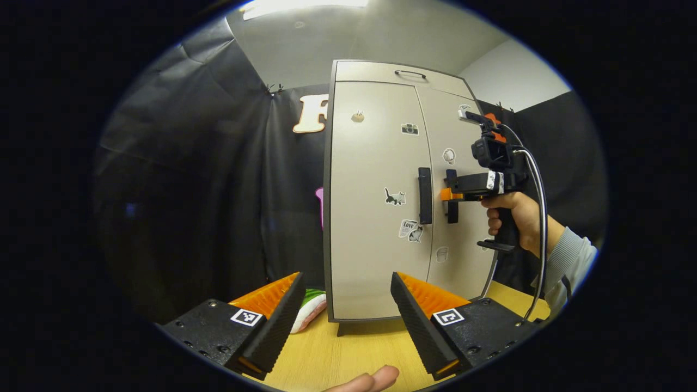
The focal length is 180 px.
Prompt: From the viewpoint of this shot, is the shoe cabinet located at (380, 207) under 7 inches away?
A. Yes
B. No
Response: B

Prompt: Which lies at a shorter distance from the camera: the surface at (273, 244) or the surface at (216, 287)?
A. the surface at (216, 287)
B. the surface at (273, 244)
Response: A

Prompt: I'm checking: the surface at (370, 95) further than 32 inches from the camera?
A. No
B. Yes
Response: A

